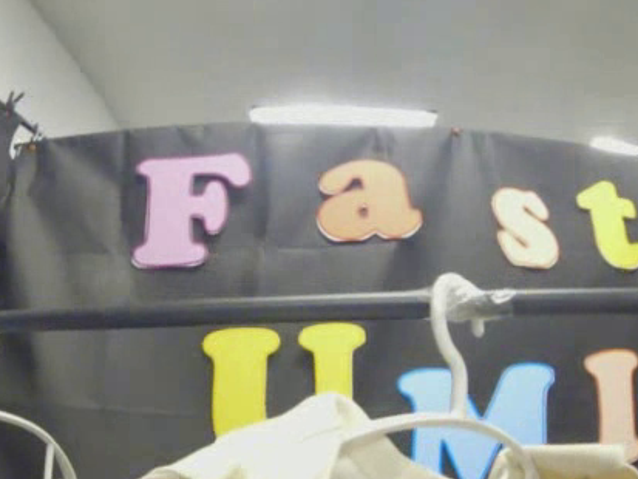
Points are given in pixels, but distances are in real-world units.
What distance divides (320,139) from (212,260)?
433 millimetres

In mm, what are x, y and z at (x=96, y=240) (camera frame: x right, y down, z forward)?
(-517, -11, 1080)

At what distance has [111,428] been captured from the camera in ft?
2.807

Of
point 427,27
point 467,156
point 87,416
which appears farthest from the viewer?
point 427,27

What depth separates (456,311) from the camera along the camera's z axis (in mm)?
313

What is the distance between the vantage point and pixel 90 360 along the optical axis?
91.5 cm

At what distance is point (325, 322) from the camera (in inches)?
12.76

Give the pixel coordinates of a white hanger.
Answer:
[454,368]

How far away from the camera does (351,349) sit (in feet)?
3.062

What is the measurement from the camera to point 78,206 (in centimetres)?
112.1

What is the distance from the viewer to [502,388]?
827mm

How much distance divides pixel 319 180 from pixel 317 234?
0.522 feet

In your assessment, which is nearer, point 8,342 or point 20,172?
point 8,342

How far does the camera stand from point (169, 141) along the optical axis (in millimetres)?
1248

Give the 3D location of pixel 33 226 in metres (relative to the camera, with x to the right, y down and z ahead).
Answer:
(-0.691, -0.063, 1.073)

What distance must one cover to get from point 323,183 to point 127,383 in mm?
663

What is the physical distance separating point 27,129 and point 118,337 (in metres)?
0.875

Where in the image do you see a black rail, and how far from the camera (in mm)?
(272, 311), 323 mm
